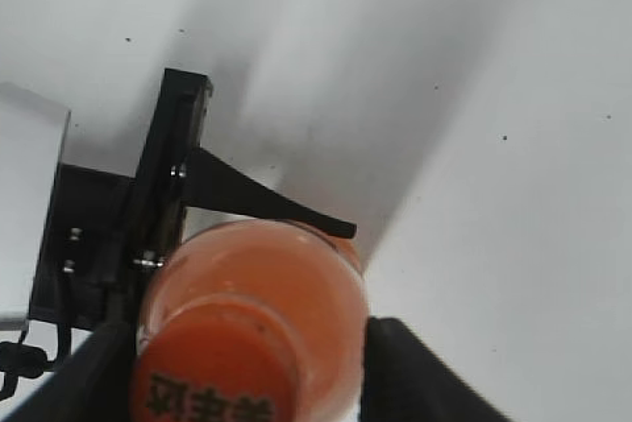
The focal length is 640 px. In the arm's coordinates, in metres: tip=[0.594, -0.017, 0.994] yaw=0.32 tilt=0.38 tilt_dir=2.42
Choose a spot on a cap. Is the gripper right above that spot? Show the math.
Cap: at (217, 397)
Going straight down, the gripper lands at: (251, 371)
Offset right in the image ≈ -0.002 m
Offset up in the image ≈ 0.001 m
Image right, in the arm's axes = (cos(yaw), sin(yaw)) = (cos(0.32), sin(0.32)) = (0.949, 0.315)
Image up, in the arm's axes = (-sin(yaw), cos(yaw)) = (-0.315, 0.949)
Move = offset right · image right + offset up · image up = -0.002 · (0.949, 0.315) + 0.001 · (-0.315, 0.949) = (-0.002, 0.000) m
New position = tip + move = (0.594, -0.017) + (-0.002, 0.000) = (0.592, -0.017) m
Distance to move = √((-0.002)² + 0.000²) = 0.002 m
Lined up (within 0.02 m)? 0.002 < 0.02, so yes
